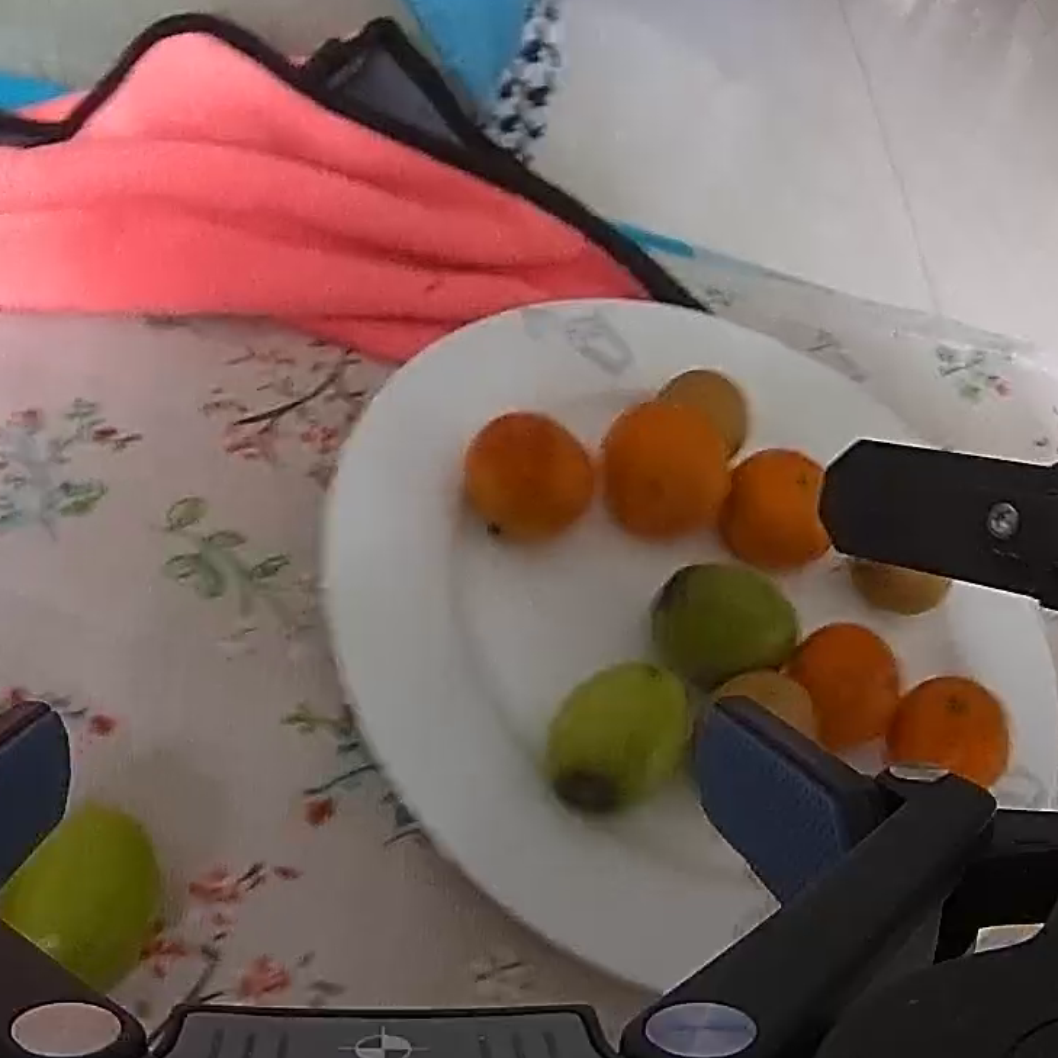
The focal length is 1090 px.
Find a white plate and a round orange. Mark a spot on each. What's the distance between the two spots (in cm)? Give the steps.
White plate: pixel (460, 632), depth ~ 23.9 cm
Round orange: pixel (662, 454), depth ~ 25.7 cm
Offset in the image plane ~ 6.4 cm
Depth offset = 25.7 - 23.9 = 1.8 cm
Total distance = sqrt(offset in the image plane**2 + depth offset**2) = sqrt(6.4**2 + 1.8**2) = 6.6 cm
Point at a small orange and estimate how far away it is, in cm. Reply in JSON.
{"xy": [952, 723], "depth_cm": 22.4}
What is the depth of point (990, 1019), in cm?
5.5
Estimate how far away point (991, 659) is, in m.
0.262
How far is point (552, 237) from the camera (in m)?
0.317
